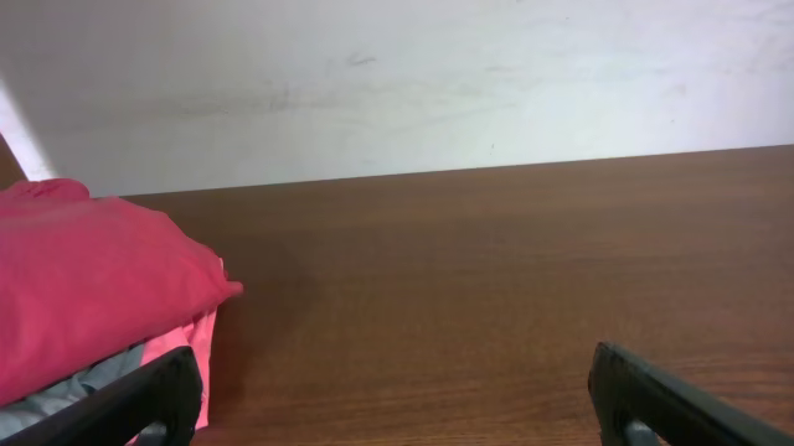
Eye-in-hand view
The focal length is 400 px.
(1) Relative to the gripper, how far over to the left or right is the fabric at (106, 273)?
Solution: Left: 6.9 inches
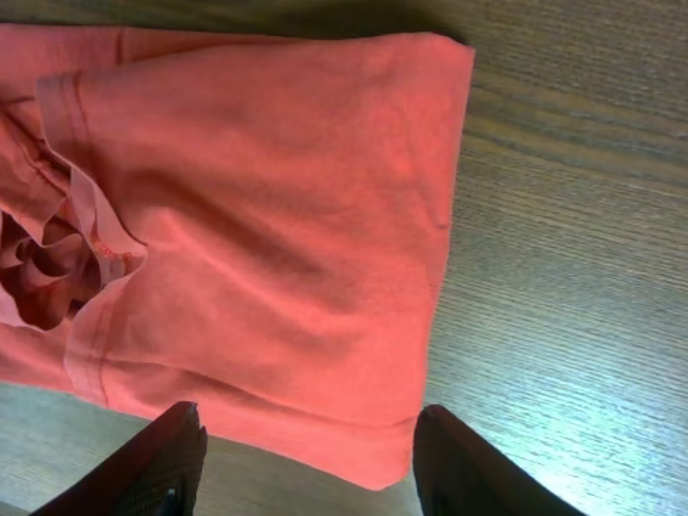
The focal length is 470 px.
(2) Relative to the gripper, how far over to the left or right is the fabric at (154, 198)?
Solution: Left: 2.7 inches
